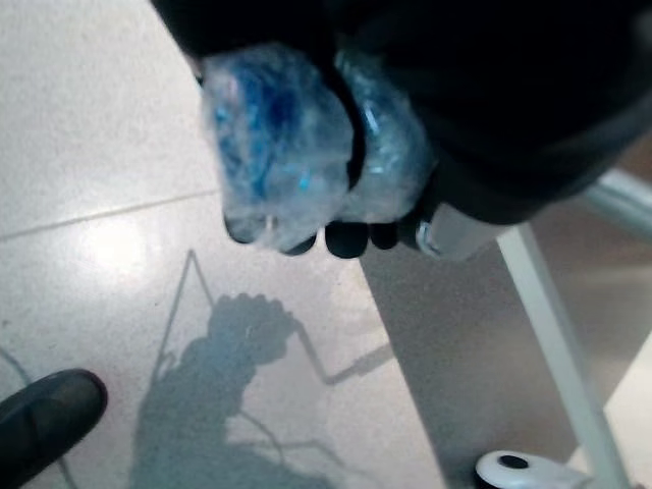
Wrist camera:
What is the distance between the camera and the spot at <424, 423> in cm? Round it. 49 cm.
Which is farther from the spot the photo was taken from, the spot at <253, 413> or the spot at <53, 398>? The spot at <253, 413>.
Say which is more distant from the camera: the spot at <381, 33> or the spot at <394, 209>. The spot at <394, 209>.
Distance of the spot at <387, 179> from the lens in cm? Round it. 9 cm.
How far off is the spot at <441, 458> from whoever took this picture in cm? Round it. 49 cm.
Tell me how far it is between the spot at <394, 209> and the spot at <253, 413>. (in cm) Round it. 38 cm.
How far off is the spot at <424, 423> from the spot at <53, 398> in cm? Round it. 46 cm.
